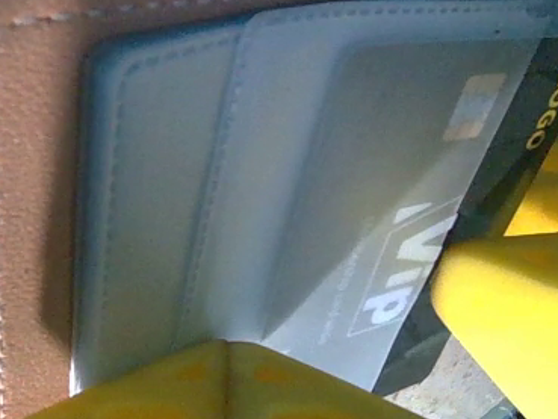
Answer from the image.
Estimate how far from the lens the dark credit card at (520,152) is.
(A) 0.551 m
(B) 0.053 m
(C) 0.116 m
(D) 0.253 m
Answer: (C)
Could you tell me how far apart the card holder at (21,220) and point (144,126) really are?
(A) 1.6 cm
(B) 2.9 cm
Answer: (A)
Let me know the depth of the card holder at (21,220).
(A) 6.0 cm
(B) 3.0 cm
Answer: (A)
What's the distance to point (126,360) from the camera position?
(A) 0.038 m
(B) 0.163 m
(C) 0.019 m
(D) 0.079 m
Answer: (D)
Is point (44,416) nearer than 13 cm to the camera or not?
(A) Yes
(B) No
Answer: (A)
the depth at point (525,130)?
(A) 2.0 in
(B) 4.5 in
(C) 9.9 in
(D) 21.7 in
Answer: (B)
